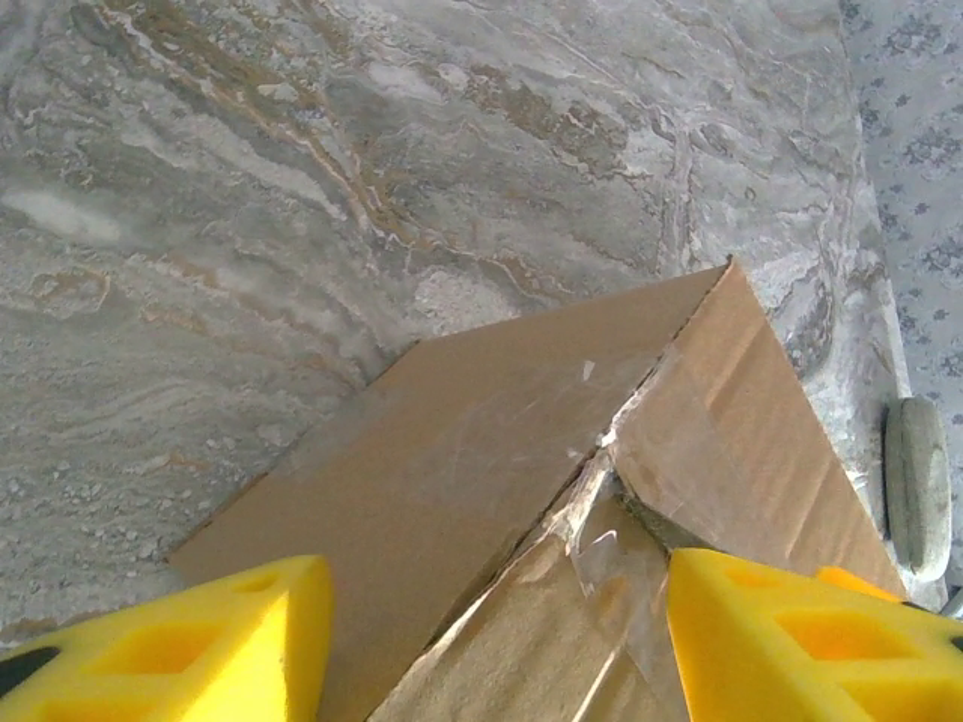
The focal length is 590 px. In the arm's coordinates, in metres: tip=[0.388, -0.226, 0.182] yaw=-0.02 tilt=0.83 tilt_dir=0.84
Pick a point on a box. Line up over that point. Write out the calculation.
Box: pixel (467, 497)
Spot straight below the gripper: (497, 584)
Error right in the image ≈ 0.008 m (measured in the arm's xy plane; from this camera angle, the point appears left of the landing spot)
Error up in the image ≈ 0.012 m
Image right, in the arm's axes = (cos(yaw), sin(yaw)) = (cos(-0.02), sin(-0.02)) = (1.000, -0.020)
Image up, in the arm's axes = (-sin(yaw), cos(yaw)) = (0.020, 1.000)
Move = error right × image right + error up × image up = 0.008 × (1.000, -0.020) + 0.012 × (0.020, 1.000) = (0.008, 0.012) m
Target = tip + move = (0.388, -0.226) + (0.008, 0.012) = (0.396, -0.214) m
Length of the move = √(0.008² + 0.012²) = 0.014 m
Lined up before the move (within 0.02 m)? 0.014 < 0.02, so yes
